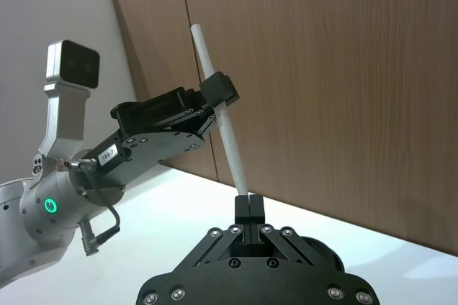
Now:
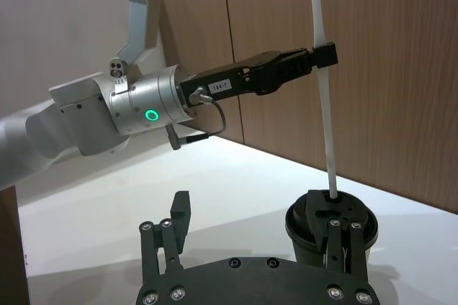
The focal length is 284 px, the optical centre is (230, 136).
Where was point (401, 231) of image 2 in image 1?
[369, 265]
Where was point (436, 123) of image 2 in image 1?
[391, 160]
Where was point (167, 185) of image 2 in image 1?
[141, 229]
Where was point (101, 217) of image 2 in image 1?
[72, 271]
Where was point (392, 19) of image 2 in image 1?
[344, 68]
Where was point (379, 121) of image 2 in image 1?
[341, 159]
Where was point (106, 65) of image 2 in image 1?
hidden
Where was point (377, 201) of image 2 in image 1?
[346, 235]
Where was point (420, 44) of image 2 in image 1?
[370, 91]
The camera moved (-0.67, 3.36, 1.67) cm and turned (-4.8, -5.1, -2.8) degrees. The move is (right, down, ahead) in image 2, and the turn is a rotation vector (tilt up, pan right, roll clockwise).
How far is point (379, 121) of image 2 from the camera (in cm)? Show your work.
In image 1: (341, 159)
Lens distortion: small
Corrected for the turn = (341, 159) rotated by (4.8, 5.1, 2.8) degrees = (370, 142)
Shift in y = 142 - 121 = 21 px
Pixels from centre = 142 - 136 = 6 px
Depth = (focal length × move down - pixels from centre × move ahead) / shift = (284 × 3.36 - 6 × 1.67) / 21 = (954.24 - 10.02) / 21 = 944.22 / 21 = 45.0 cm
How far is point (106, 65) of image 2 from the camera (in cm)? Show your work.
In image 1: hidden, so can't triangulate
Depth ≈ 84.3 cm
